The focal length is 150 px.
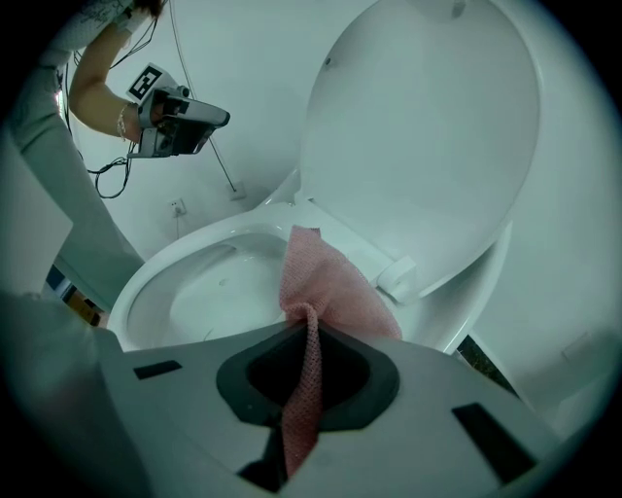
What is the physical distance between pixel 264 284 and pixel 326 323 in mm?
250

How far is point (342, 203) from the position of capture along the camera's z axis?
9.08 inches

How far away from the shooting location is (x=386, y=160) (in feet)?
0.479

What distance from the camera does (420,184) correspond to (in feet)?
0.373

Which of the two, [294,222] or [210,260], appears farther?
[210,260]

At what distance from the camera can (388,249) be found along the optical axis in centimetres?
15.8

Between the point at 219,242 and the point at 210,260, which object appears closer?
the point at 219,242

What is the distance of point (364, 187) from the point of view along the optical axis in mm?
185

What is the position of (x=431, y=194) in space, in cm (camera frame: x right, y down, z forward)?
(10.6, -4.8, 10.5)

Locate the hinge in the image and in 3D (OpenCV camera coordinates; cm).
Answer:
(399, 277), at (8.5, 2.8, 12.7)

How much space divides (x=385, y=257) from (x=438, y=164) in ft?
0.339

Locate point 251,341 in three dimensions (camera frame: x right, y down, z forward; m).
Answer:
(-0.033, 0.051, 0.069)

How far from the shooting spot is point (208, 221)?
72.4cm

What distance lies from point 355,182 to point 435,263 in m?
0.152

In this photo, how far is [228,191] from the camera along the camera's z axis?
2.296 ft

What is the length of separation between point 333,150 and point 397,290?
9.50 inches

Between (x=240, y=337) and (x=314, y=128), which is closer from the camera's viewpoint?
(x=240, y=337)

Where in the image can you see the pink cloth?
(330, 292)

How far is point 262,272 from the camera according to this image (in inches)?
13.35

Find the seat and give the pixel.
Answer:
(159, 267)
